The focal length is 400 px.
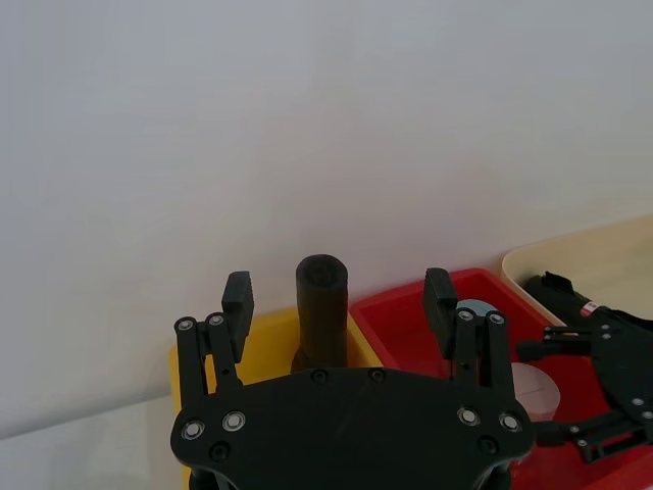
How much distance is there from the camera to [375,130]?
355 millimetres

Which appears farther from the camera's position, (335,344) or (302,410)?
(335,344)

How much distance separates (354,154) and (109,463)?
1.200 ft

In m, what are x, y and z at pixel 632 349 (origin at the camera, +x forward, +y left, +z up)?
(0.273, -0.211, -0.071)

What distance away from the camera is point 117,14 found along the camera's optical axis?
25.6 centimetres

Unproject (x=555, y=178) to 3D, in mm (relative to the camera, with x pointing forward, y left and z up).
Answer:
(481, -278, 82)

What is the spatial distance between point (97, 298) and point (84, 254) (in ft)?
0.15

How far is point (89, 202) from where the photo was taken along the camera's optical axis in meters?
0.31

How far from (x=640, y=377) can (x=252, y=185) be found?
310 mm

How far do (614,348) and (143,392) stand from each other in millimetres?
438

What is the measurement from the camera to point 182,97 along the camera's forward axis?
0.29 m

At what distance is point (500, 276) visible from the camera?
0.51m

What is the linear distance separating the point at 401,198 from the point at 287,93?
0.16 m

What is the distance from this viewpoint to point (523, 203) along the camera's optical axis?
0.48 meters

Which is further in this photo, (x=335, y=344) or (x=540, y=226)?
(x=540, y=226)

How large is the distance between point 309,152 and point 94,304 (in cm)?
23.5

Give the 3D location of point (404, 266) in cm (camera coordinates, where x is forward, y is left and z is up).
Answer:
(46.1, -9.1, -2.3)

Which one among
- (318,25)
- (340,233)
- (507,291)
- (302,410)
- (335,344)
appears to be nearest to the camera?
(302,410)

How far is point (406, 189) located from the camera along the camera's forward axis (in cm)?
39.9

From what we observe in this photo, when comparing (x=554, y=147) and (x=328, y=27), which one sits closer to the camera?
(x=328, y=27)

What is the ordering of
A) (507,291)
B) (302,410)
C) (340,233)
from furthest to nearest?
1. (507,291)
2. (340,233)
3. (302,410)

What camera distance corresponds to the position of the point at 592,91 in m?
0.43

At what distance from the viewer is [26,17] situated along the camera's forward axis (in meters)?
0.24
